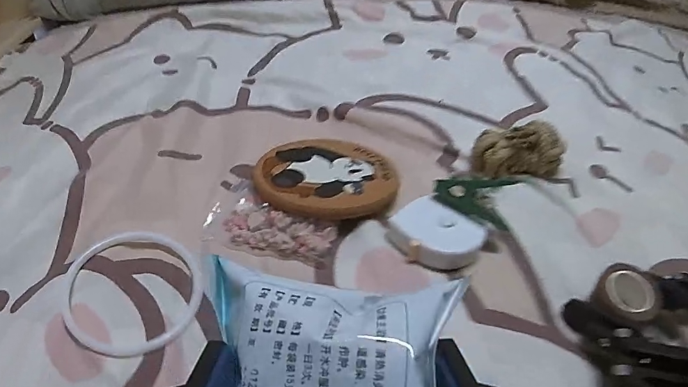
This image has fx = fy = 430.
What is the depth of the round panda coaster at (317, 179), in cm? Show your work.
Actual size: about 9.5 cm
Edge pixels: (254, 169), (397, 188)
Apparent size = sqrt((397 - 254)^2 + (188 - 169)^2) = 144 px
Depth = focal length * actual size / apparent size = 430 * 9.5 / 144 = 28.4 cm
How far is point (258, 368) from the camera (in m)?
0.108
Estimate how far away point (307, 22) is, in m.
0.483
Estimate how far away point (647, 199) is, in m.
0.264
